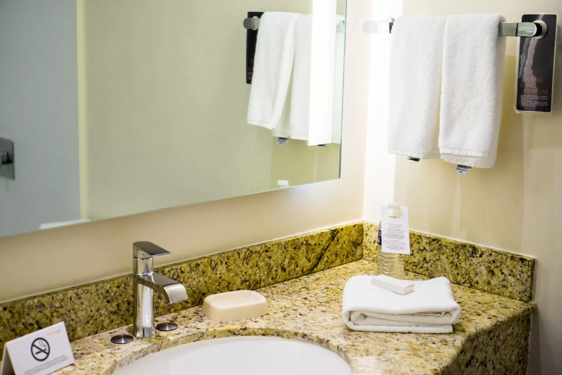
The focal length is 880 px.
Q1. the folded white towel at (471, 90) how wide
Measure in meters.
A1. In reality, the folded white towel at (471, 90) is 0.14 meters wide.

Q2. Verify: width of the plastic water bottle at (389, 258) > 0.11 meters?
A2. no

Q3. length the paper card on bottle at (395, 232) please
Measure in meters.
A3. Based on the photo, the length of the paper card on bottle at (395, 232) is estimated at 0.13 meters.

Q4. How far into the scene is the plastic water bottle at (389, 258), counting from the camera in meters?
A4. Looking through the camera, the plastic water bottle at (389, 258) is about 2.30 meters away.

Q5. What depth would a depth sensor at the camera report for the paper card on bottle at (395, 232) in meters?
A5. The distance from the camera to the paper card on bottle at (395, 232) comes out to 2.26 meters.

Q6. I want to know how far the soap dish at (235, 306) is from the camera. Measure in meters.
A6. The soap dish at (235, 306) lies at roughly 2.04 meters from the camera.

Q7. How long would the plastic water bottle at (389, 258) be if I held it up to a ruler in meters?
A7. The estimated length of the plastic water bottle at (389, 258) is 0.19 meters.

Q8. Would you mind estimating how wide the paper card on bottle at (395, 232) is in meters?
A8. Side to side, the width of the paper card on bottle at (395, 232) is about 0.07 meters.

